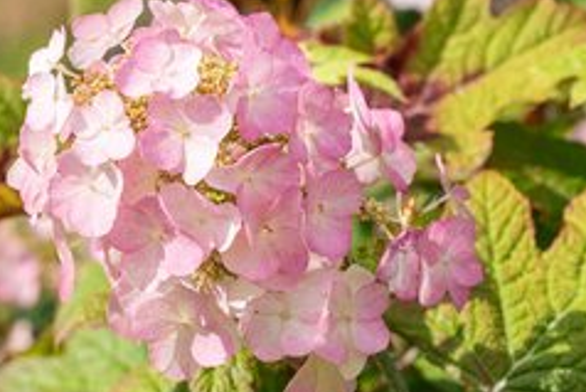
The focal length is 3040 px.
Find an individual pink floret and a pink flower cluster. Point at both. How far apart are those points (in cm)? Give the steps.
Individual pink floret: pixel (377, 144), depth ≈ 97.4 cm
Pink flower cluster: pixel (225, 188), depth ≈ 92.4 cm
Difference across the image ≈ 5.1 cm
Depth difference = 97.4 - 92.4 = 5.0 cm
Total distance = √(difference across the image² + depth difference²) = √(5.1² + 5.0²) = 7.1 cm
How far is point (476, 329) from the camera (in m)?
1.03
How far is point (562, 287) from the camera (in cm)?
103.2
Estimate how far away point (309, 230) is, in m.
0.94
